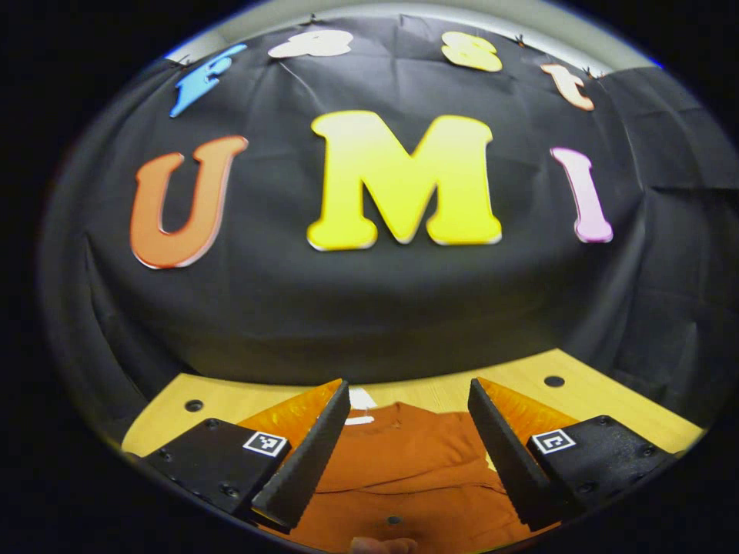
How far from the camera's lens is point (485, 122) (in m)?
0.361

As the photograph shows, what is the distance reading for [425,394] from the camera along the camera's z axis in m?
0.438

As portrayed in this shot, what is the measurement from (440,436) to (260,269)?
0.418 meters

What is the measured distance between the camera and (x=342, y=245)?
0.387 metres

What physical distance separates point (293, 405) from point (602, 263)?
2.286ft

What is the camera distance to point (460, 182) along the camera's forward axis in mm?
379

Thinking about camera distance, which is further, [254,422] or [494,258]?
[494,258]

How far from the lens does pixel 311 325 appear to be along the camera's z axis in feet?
1.344

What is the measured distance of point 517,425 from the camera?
0.231 feet

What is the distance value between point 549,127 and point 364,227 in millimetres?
534

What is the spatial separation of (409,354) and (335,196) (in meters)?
0.351

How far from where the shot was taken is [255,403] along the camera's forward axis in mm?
410

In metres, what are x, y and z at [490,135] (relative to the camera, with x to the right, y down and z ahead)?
(0.222, -0.325, 0.367)

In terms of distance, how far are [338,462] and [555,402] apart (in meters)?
0.400

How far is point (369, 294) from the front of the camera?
1.312ft

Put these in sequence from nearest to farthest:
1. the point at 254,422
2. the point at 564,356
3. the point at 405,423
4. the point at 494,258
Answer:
the point at 254,422 < the point at 405,423 < the point at 494,258 < the point at 564,356

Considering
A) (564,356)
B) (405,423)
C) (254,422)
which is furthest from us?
(564,356)

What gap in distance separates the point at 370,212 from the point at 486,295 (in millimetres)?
261

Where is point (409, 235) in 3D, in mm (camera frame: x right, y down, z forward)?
(64, -76, 390)

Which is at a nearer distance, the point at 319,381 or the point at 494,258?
the point at 494,258

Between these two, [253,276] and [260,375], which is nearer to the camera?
[253,276]

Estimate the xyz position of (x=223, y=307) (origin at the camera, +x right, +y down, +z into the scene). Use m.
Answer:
(-0.271, 0.060, 0.393)

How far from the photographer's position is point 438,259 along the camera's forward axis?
1.304 feet
